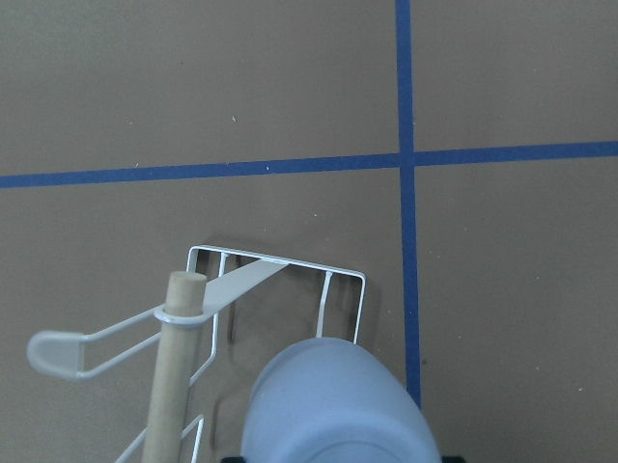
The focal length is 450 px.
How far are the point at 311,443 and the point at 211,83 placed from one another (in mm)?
276

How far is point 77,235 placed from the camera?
0.363 m

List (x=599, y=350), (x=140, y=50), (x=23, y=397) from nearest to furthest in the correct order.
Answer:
1. (x=599, y=350)
2. (x=140, y=50)
3. (x=23, y=397)

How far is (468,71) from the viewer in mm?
307

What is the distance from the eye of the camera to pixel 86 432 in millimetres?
371

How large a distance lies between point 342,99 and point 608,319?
0.237 m

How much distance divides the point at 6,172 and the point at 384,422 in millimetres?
372

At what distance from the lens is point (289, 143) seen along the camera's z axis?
0.330 m

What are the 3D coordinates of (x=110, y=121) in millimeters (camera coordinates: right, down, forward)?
(-156, -88, 352)

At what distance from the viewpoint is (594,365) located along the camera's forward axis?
0.305 metres

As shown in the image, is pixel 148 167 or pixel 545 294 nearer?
pixel 545 294

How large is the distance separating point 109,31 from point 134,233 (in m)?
0.159

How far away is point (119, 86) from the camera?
34.9 cm

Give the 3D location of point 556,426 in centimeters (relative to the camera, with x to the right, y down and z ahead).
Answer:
(17.3, 13.5, 31.1)

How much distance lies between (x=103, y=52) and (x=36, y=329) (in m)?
0.234

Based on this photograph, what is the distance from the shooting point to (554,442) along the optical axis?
0.312 metres

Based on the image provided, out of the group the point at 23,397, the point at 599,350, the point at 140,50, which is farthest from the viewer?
the point at 23,397

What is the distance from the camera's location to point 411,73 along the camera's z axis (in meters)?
0.313

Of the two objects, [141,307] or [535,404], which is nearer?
[535,404]

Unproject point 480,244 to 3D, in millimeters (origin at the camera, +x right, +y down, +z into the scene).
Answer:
(119, 8, 313)

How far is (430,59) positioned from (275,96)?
0.112 m

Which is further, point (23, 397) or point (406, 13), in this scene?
point (23, 397)

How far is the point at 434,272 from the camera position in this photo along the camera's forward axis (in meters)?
0.319
